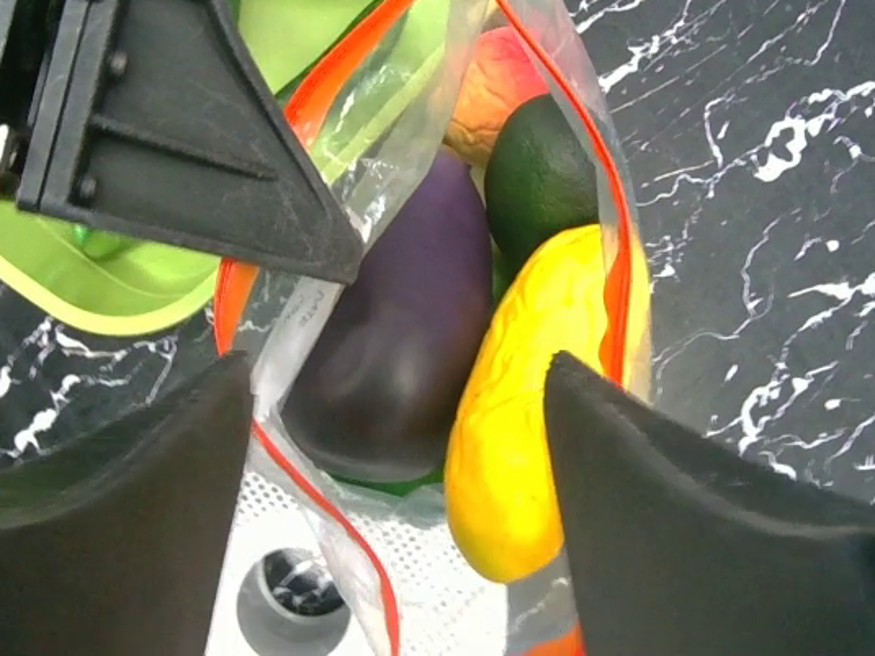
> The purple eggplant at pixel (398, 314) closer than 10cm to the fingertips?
yes
